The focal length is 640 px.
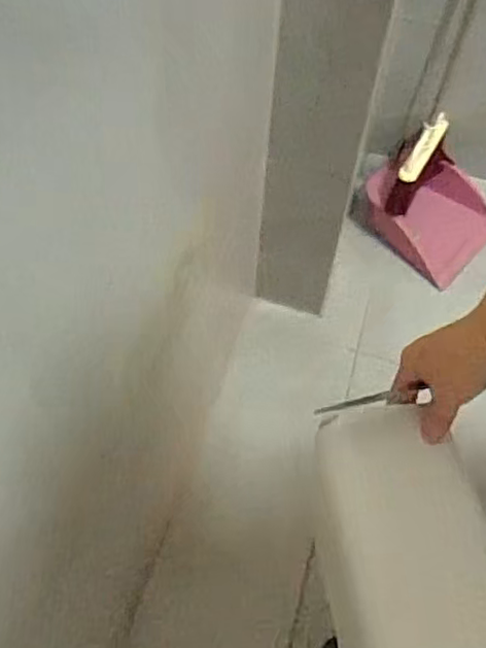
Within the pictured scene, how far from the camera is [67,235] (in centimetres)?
105.7

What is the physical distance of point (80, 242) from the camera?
1.075 metres

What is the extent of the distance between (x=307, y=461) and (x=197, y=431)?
20.7 cm

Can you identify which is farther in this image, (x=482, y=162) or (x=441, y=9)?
(x=482, y=162)

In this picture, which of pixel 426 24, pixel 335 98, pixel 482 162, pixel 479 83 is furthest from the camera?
pixel 482 162

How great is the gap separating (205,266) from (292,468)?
0.395 metres

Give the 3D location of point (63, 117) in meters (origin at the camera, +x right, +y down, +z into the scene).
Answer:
(-0.264, -0.300, 0.897)

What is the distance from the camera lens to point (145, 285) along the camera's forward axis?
3.862 ft

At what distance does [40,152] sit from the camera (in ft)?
3.056

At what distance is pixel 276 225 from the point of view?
1.182m

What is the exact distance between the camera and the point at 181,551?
1.140m

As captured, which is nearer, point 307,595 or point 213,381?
point 307,595

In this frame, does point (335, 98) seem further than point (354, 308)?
No

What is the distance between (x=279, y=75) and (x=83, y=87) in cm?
29.4

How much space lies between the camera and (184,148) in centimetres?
102.8

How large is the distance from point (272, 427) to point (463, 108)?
0.767 meters

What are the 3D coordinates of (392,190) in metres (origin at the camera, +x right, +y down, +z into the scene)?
(0.311, -0.279, 1.290)

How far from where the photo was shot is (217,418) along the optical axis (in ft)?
4.037

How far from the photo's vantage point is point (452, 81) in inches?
48.04

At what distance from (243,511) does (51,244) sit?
0.560 meters

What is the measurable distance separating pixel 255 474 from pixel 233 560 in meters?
0.139

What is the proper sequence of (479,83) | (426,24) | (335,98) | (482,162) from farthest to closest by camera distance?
(482,162)
(479,83)
(426,24)
(335,98)

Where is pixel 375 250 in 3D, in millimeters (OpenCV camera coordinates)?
(277, -155, 1323)
